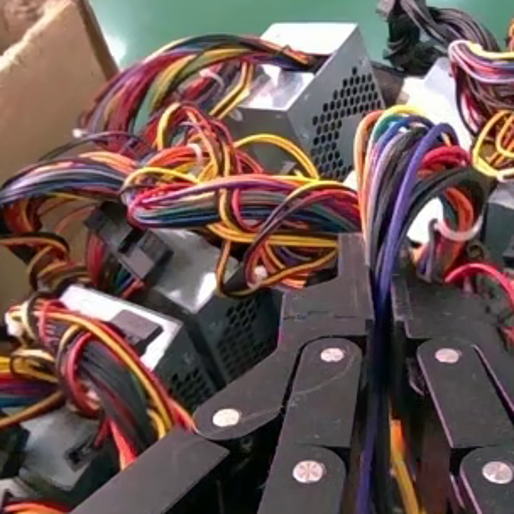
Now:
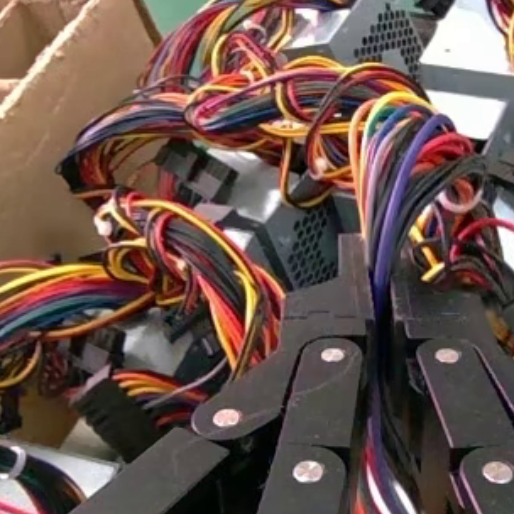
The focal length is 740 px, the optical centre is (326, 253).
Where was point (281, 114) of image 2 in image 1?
[222, 221]
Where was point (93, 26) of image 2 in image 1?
[36, 54]
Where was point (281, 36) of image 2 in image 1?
[239, 90]
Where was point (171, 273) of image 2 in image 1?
[80, 398]
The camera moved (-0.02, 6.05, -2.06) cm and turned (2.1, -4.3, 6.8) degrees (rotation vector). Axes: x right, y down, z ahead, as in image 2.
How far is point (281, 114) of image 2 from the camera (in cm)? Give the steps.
Same point in image 1: (222, 221)
Lens distortion: small
With the camera's turn undone = (222, 221) rotated by (-2.1, 4.3, -6.8) degrees = (277, 257)
Shift in y = 257 − 114 = 143 px
Pixels from centre = 257 − 253 = 4 px
Depth = (focal length × move down − pixels from centre × move ahead) / shift = (740 × 6.05 − 4 × (-2.06)) / 143 = (4477 − (-8.24)) / 143 = 4485.24 / 143 = 31.4 cm
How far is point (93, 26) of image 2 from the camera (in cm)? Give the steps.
Same point in image 1: (36, 54)
Lens distortion: small
With the camera's turn undone = (36, 54) rotated by (-2.1, 4.3, -6.8) degrees = (81, 119)
Shift in y = 119 − 26 = 93 px
Pixels from centre = 119 − 253 = -134 px
Depth = (focal length × move down − pixels from centre × move ahead) / shift = (740 × 6.05 − (-134) × (-2.06)) / 93 = (4477 − 276.04) / 93 = 4200.96 / 93 = 45.2 cm
